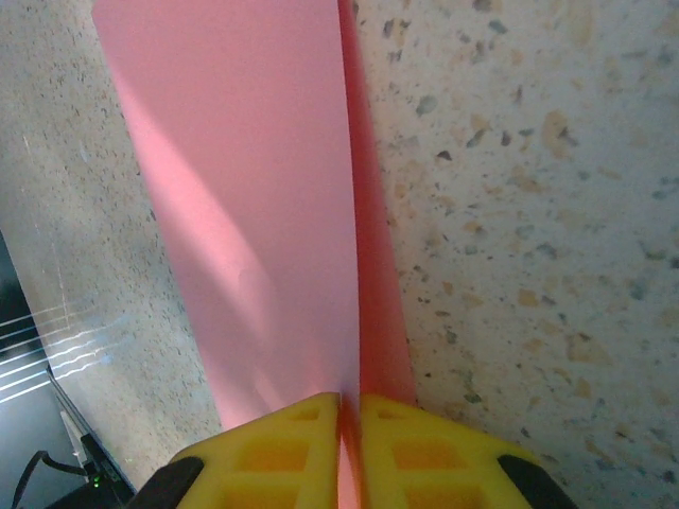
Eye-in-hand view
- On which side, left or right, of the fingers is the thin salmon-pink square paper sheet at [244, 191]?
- Confirmed: left.
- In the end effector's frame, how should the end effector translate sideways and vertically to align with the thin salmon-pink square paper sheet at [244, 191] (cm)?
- The alignment correction needed for the thin salmon-pink square paper sheet at [244, 191] in the gripper's frame is 2.6 cm left and 4.2 cm up.
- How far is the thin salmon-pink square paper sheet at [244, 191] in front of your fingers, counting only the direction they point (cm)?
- The thin salmon-pink square paper sheet at [244, 191]: 3.2 cm.
